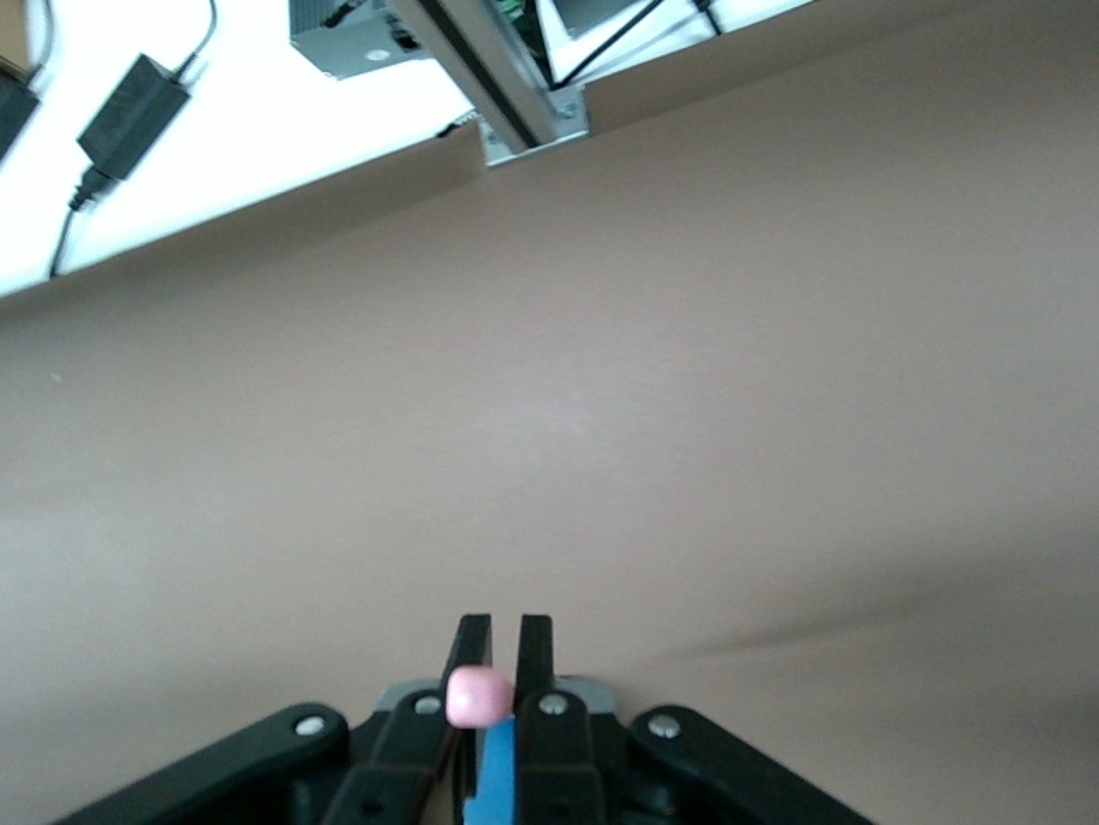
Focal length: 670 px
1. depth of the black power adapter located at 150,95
0.571 metres
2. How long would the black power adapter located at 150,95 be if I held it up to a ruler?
0.108 metres
